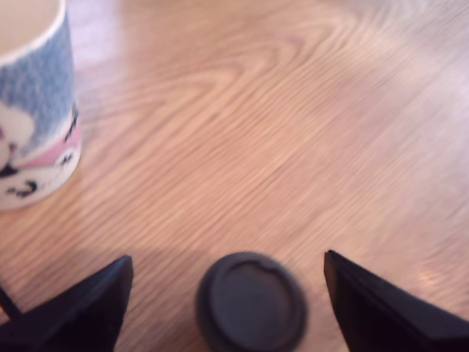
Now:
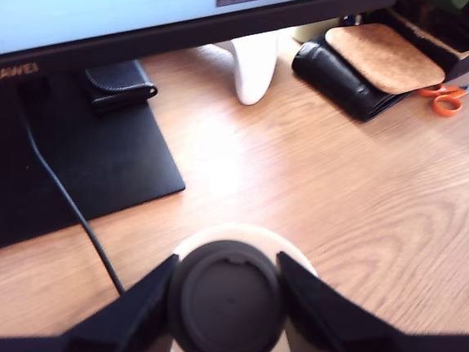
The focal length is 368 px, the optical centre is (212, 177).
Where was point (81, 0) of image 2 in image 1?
out of view
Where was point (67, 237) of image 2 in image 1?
out of view
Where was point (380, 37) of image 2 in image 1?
out of view
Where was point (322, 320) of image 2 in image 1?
on the gripper
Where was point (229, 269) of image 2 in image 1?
moved
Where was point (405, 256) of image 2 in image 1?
[246, 79]
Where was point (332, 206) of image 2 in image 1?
[169, 39]
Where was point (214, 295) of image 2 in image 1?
moved
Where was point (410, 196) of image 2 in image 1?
[257, 34]
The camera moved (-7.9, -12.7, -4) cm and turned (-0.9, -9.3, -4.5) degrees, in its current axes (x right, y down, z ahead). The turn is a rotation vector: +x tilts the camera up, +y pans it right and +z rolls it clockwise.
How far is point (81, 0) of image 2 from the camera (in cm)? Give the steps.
Same point in image 1: out of view, so can't triangulate
Estimated depth ≈ 19.6 cm
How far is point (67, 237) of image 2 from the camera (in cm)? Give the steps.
Same point in image 1: out of view, so can't triangulate
Estimated depth ≈ 27.6 cm
